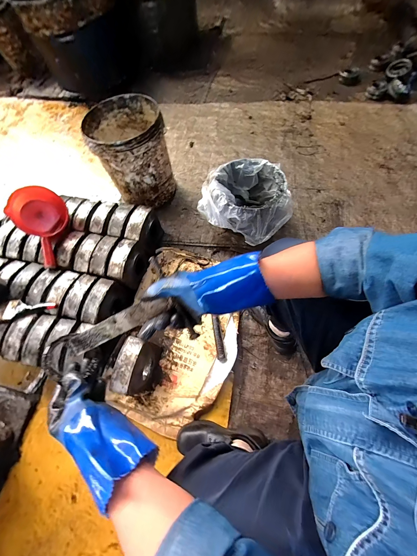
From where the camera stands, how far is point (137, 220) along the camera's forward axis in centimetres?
83.1

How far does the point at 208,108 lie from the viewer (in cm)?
119.9

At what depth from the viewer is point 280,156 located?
1010mm

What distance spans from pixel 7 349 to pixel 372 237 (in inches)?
37.67

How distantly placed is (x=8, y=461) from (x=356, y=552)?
3.166 feet

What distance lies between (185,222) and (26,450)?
96.6 cm

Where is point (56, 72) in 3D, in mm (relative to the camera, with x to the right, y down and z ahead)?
(-869, -1169, 1272)

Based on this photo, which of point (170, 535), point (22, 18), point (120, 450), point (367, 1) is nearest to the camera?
point (170, 535)

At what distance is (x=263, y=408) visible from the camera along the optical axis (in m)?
0.721

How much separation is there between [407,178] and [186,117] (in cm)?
106.6

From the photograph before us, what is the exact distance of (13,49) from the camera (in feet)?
4.317

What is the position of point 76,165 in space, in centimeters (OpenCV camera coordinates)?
(-78.0, -66.6, 131.7)

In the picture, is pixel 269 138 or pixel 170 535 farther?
pixel 269 138

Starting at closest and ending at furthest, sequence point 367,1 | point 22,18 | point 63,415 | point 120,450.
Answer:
point 120,450 < point 63,415 < point 367,1 < point 22,18

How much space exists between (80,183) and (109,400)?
1247 millimetres

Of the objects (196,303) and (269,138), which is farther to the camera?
(269,138)

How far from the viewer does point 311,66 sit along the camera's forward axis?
1019 millimetres

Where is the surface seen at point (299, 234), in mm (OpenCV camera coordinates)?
(375, -181, 923)

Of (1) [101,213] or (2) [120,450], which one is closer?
(2) [120,450]

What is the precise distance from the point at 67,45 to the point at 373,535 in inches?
76.48

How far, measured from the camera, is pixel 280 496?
0.333m

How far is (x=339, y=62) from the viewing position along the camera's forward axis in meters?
0.955

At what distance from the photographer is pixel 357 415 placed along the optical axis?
0.801ft
